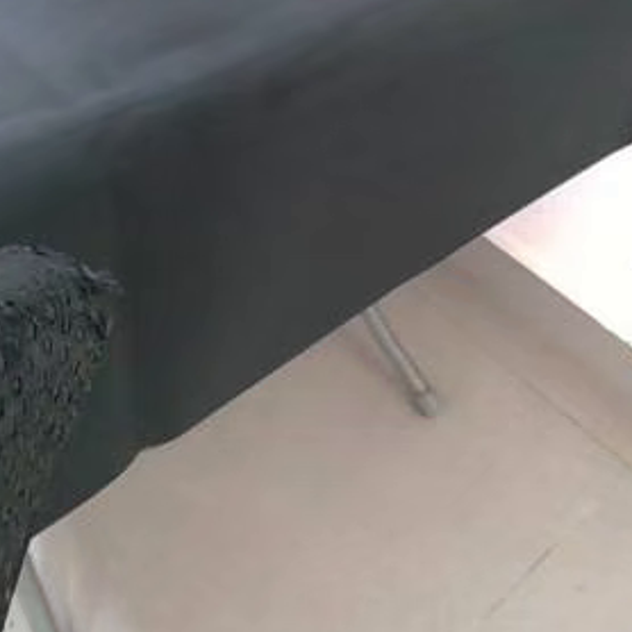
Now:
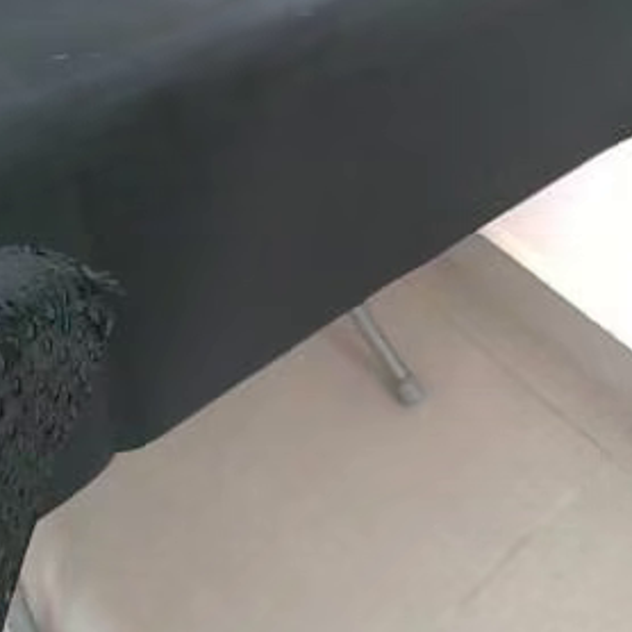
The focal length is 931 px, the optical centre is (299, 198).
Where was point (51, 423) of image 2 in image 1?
on the gripper
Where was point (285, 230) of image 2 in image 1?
[306, 236]
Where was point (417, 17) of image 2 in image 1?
[429, 31]
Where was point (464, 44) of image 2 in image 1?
[476, 56]
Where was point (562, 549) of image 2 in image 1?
[583, 561]
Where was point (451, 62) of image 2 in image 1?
[463, 74]
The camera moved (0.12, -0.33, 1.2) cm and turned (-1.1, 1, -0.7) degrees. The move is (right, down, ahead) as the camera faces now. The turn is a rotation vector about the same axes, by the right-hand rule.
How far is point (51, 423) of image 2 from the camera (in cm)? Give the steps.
Same point in image 1: it moves with the camera, so can't triangulate
Depth ≈ 8.5 cm
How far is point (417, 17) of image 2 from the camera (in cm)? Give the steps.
Same point in image 1: (429, 31)
Lens distortion: small
Corrected for the turn = (429, 31) rotated by (1.1, -1, 0.7) degrees = (415, 14)
Shift in y = 14 - 17 = -3 px, too small to triangulate
Depth ≈ 25.0 cm
